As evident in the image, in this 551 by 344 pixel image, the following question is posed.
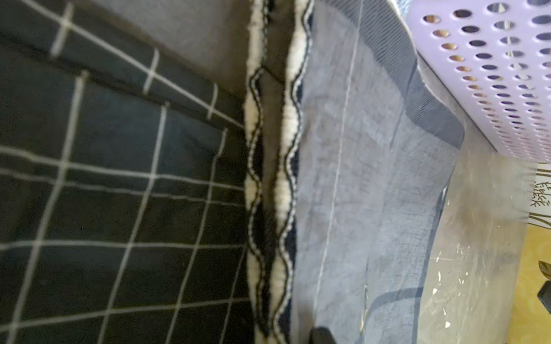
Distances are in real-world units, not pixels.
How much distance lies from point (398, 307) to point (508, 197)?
0.358 metres

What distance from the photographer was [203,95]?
0.260ft

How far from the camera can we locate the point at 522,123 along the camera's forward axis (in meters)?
0.264

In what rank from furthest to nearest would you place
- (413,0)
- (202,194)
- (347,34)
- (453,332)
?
(453,332) > (413,0) > (347,34) > (202,194)

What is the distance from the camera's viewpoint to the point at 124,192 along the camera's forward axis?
6.7 cm

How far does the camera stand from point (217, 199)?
0.084 metres

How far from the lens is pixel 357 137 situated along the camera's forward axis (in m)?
0.122

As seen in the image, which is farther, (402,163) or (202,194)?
(402,163)

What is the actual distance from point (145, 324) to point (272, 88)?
0.067 metres

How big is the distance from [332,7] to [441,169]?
179 mm

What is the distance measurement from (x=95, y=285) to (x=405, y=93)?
149 millimetres

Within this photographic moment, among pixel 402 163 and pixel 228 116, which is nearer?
pixel 228 116

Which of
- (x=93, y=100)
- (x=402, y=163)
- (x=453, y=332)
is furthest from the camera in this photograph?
(x=453, y=332)

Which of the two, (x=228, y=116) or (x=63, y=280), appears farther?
(x=228, y=116)

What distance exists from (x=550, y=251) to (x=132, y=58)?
832 mm

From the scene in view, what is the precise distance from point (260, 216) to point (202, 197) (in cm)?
1.7

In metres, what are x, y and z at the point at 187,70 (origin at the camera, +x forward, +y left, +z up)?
(0.076, 0.022, 0.024)

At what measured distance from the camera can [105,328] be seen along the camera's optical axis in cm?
7.2

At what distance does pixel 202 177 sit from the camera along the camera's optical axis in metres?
0.080

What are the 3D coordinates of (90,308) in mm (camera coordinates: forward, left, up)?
(69, 41, -28)

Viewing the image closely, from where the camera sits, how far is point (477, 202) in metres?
0.342

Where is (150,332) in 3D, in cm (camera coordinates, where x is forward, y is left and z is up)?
(7.9, 3.2, -3.9)

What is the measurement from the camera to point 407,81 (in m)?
0.152
